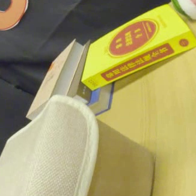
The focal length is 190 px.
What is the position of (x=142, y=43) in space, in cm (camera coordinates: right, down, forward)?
(9.8, -13.0, 38.2)

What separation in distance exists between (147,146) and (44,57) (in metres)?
0.74

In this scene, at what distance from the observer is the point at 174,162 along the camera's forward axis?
0.772 feet

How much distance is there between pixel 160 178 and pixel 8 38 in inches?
35.72

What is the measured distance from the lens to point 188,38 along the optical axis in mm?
320

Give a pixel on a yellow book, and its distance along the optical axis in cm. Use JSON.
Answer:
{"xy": [139, 46], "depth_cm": 38.2}

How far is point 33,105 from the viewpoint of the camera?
0.56 meters

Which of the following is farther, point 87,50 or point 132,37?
point 87,50

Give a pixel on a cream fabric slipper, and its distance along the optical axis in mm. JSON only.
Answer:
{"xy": [43, 189], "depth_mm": 111}

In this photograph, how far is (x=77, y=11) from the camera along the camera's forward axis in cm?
68.6

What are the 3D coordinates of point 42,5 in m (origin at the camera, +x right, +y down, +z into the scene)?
(-0.190, -0.444, 0.682)

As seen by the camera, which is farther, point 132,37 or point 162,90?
point 132,37

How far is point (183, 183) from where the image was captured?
0.20 meters

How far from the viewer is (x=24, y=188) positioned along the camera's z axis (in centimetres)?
11.1

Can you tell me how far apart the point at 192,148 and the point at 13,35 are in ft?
2.88

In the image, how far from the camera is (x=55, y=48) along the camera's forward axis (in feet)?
2.75

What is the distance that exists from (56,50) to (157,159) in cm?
73.4

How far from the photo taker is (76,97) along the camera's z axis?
1.486ft

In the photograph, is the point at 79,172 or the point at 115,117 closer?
the point at 79,172
